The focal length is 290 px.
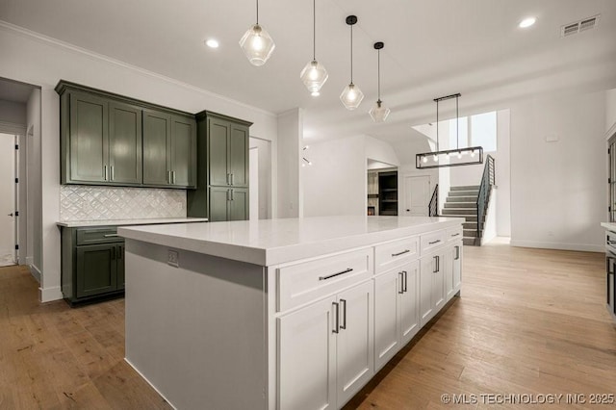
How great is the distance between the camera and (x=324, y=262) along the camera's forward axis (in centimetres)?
120

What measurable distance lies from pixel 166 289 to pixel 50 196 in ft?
8.84

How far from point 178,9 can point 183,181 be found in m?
2.11

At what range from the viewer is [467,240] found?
716 cm

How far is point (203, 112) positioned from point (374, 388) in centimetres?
386

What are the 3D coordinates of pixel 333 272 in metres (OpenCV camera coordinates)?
(0.11, 0.29, 1.25)

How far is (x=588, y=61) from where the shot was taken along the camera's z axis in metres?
3.74

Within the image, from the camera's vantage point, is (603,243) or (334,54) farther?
(603,243)

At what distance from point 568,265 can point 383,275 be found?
500 cm

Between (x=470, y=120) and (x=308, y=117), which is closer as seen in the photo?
(x=308, y=117)

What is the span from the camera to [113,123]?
3.33 metres

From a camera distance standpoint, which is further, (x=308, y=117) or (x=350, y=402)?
(x=308, y=117)

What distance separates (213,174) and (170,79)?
147 cm

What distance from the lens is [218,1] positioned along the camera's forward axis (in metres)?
2.55

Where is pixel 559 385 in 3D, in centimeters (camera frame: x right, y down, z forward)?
(143, 102, 163)

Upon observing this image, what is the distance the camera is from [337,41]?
3.25 meters

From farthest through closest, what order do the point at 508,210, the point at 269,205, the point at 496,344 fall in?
the point at 508,210
the point at 269,205
the point at 496,344

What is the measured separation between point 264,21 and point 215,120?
1.69m

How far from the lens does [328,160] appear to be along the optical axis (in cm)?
816

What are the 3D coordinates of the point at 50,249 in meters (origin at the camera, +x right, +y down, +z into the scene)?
(-2.77, 0.48, 3.09)

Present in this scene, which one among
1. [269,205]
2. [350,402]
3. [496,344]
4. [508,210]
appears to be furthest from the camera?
[508,210]

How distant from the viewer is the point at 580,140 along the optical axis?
20.0ft

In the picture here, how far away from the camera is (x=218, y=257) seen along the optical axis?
3.71 feet
